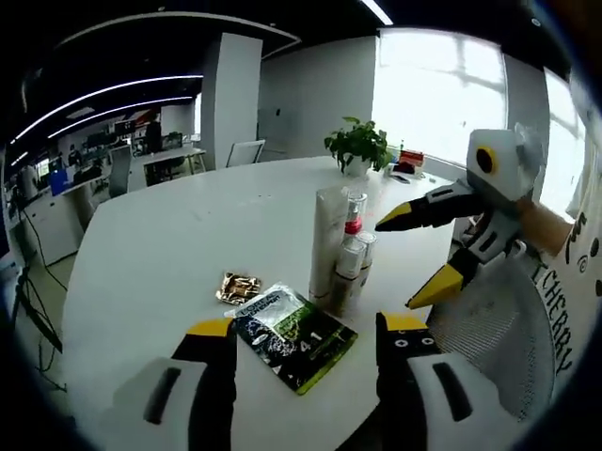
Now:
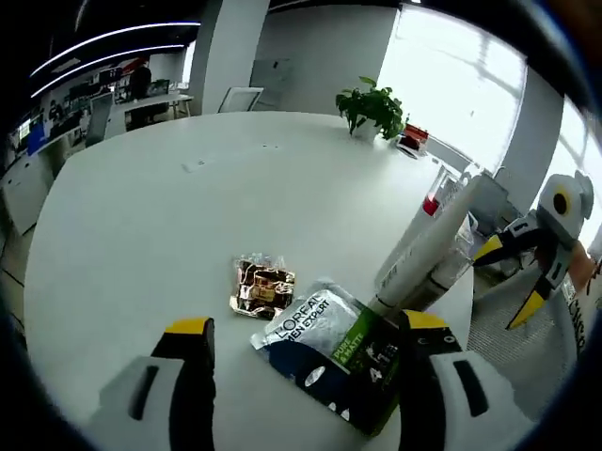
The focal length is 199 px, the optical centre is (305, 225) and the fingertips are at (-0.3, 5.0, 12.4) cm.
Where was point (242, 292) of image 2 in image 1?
[225, 290]
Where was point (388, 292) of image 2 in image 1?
[312, 285]
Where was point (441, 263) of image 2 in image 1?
[339, 259]
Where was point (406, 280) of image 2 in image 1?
[320, 276]
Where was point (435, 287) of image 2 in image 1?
[340, 278]
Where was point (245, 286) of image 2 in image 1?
[227, 286]
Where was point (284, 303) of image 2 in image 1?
[252, 297]
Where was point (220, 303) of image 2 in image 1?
[212, 295]
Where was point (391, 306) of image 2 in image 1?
[319, 297]
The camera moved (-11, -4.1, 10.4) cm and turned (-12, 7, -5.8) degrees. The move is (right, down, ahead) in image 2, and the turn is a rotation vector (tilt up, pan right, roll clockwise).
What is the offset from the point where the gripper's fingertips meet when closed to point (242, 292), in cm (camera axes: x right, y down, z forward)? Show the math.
Same point in image 1: (225, 290)
Lens distortion: small
Corrected for the turn = (225, 290) rotated by (12, -7, 5.8) degrees = (195, 239)
Shift in y = 239 - 292 = -53 px
Pixels from centre = 239 - 225 = 14 px
Depth = (focal length · move down - pixels from centre · move ahead) / shift = (199 · (-4.1) - 14 · 10.4) / (-53) = (-815.9 - 145.6) / (-53) = -961.5 / (-53) = 18.1 cm
Right of the camera ≈ -6.2 cm
Down from the camera ≈ 6.7 cm
From the fingertips = (right, down, depth) - fingertips = (-6.2, 6.7, 18.1) - (-0.3, 5.0, 12.4) = (-5.9, 1.7, 5.7) cm
Between the fingers? no
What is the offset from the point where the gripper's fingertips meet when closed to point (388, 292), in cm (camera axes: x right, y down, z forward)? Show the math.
Same point in image 1: (312, 285)
Lens distortion: too large to triangulate
Estimated depth ≈ 17.1 cm
Right of the camera ≈ 8.0 cm
Down from the camera ≈ 6.5 cm
From the fingertips = (right, down, depth) - fingertips = (8.0, 6.5, 17.1) - (-0.3, 5.0, 12.4) = (8.3, 1.5, 4.7) cm
Between the fingers? no
